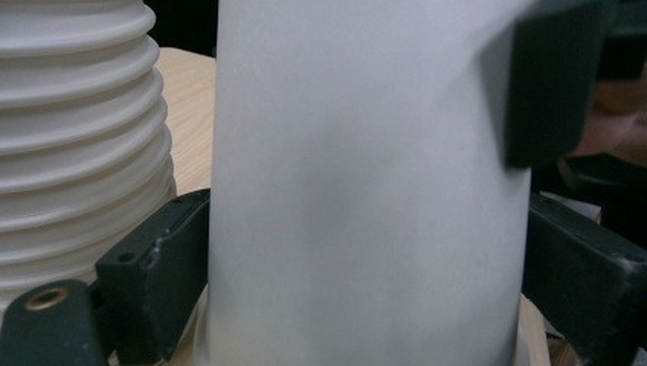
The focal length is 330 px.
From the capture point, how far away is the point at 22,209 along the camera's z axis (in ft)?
0.304

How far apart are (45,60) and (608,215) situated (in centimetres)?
42.4

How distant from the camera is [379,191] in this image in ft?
0.166

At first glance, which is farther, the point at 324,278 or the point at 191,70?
the point at 191,70

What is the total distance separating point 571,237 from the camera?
0.200 ft

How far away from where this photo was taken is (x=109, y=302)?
0.059 metres

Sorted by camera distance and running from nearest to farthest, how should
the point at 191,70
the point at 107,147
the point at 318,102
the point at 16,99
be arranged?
1. the point at 318,102
2. the point at 16,99
3. the point at 107,147
4. the point at 191,70

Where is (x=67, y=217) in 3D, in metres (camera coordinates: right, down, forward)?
(-0.078, 0.010, 0.100)

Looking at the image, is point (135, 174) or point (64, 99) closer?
point (64, 99)

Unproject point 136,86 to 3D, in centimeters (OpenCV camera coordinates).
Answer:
(-5.9, -3.1, 10.4)

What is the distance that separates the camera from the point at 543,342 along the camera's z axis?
210 millimetres

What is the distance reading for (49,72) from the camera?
81 mm

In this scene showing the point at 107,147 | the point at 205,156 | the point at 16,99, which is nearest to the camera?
the point at 16,99

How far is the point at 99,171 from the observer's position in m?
0.100

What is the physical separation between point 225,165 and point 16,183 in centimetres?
6.8

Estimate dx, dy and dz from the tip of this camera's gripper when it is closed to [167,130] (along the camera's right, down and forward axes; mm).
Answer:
(-73, -29, 20)

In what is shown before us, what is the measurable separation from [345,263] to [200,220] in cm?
3.9

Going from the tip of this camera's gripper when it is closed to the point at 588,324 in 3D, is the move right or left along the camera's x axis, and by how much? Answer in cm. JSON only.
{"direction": "right", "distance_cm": 3.8}

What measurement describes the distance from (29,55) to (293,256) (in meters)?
0.077

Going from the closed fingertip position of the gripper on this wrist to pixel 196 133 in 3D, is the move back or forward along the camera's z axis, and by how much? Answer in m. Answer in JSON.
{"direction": "forward", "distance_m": 0.247}

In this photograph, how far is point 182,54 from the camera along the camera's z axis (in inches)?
22.30

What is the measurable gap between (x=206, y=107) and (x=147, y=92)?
1.056 feet

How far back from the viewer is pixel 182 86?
45.8 cm

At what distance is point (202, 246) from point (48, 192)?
0.181 ft

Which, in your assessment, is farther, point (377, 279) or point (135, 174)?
point (135, 174)

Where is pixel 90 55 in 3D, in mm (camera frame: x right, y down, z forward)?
(-61, -34, 86)

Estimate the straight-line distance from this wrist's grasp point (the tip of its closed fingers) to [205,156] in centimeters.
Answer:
25.1
